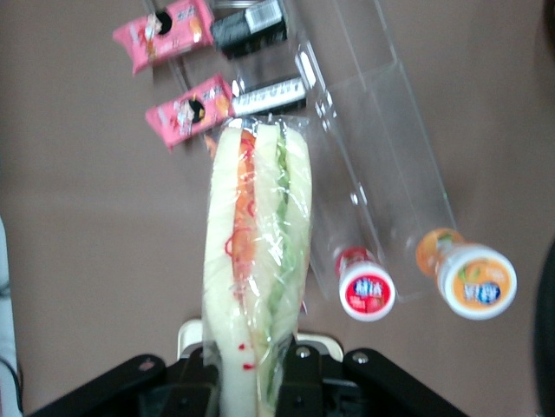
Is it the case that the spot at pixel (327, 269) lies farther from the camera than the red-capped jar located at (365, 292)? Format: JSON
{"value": true}
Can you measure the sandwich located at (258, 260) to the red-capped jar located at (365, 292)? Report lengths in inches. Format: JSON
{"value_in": 8.8}
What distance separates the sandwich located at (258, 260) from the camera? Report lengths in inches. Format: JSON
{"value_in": 5.4}
